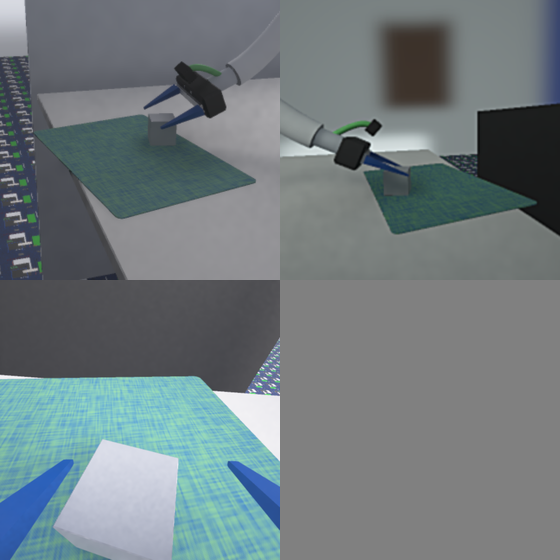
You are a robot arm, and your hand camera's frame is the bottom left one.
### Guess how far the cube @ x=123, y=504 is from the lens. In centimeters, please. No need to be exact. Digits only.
8

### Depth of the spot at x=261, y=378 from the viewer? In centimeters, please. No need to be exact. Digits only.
210

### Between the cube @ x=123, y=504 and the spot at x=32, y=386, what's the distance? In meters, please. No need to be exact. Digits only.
0.26

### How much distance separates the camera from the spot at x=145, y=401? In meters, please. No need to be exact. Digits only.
0.24

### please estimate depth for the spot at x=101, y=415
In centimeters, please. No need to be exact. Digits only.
21

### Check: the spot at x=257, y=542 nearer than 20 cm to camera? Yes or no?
Yes.

